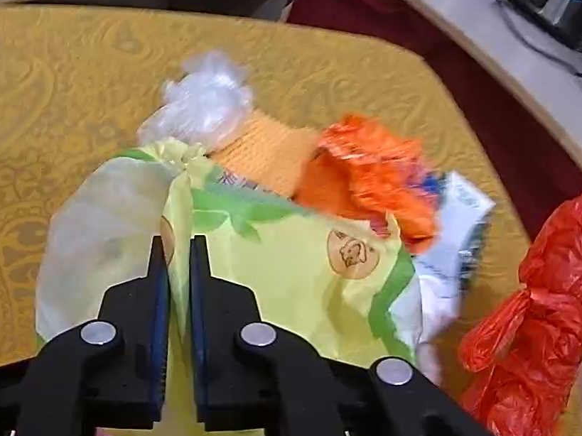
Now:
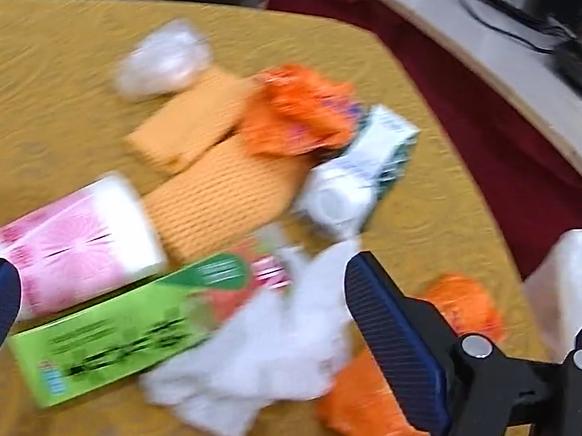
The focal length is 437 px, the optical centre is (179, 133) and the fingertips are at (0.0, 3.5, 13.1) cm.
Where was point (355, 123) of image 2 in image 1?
[435, 204]
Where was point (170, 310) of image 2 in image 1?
out of view
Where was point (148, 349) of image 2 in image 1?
out of view
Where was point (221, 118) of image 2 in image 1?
[276, 191]
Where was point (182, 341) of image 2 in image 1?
out of view
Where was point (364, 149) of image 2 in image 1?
[443, 237]
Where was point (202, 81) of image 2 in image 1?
[248, 135]
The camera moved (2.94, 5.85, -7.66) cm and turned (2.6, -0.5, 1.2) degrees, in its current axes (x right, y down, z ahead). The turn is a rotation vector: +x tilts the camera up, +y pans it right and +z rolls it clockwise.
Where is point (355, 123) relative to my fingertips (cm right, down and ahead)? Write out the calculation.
In image 1: (435, 204)
Lens distortion: too large to triangulate
Depth by eye ≈ 31.8 cm
Right of the camera ≈ 13.6 cm
Down from the camera ≈ -0.8 cm
Offset = (right, down, depth) - fingertips = (13.6, -0.8, 31.8) - (0.0, 3.5, 13.1) = (13.6, -4.3, 18.7) cm
If I closed now, would that point be between the fingertips? no
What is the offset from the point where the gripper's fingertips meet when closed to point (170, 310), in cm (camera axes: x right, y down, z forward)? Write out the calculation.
In image 1: out of view, so can't triangulate
Depth by eye ≈ 20.5 cm
Right of the camera ≈ -0.5 cm
Down from the camera ≈ 8.8 cm
Offset = (right, down, depth) - fingertips = (-0.5, 8.8, 20.5) - (0.0, 3.5, 13.1) = (-0.5, 5.3, 7.4) cm
If I closed now, would that point be between the fingertips? no
